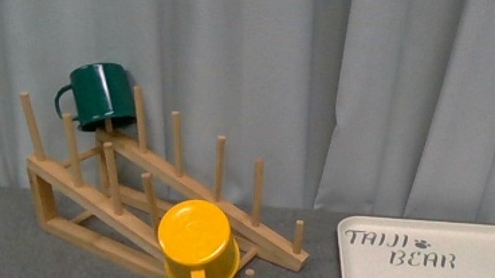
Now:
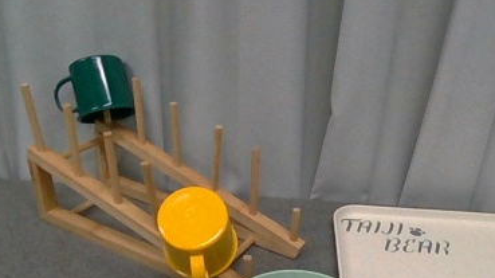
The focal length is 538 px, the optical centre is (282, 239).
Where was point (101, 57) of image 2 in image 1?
[102, 64]
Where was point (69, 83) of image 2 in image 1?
[69, 92]
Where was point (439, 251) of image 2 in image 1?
[445, 265]
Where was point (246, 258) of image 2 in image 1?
[248, 272]
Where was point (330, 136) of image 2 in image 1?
[335, 146]
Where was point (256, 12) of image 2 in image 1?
[261, 21]
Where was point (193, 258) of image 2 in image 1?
[194, 273]
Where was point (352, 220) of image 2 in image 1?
[356, 232]
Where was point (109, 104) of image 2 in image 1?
[110, 112]
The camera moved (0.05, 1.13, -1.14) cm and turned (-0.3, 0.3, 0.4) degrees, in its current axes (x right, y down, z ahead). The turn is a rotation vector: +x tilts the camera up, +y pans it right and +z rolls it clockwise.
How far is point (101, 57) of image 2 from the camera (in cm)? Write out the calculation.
Same point in image 1: (102, 64)
Lens distortion: small
With the camera's turn undone = (102, 64) rotated by (0.3, -0.3, -0.4) degrees = (97, 62)
Disparity in y = 62 - 57 = 5 px, too small to triangulate
Depth by eye ≈ 65.6 cm
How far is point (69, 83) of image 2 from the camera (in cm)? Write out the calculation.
Same point in image 1: (69, 92)
Lens distortion: small
With the camera's turn undone = (69, 92) rotated by (0.3, -0.3, -0.4) degrees = (64, 90)
Disparity in y = 90 - 83 = 7 px, too small to triangulate
Depth by eye ≈ 68.1 cm
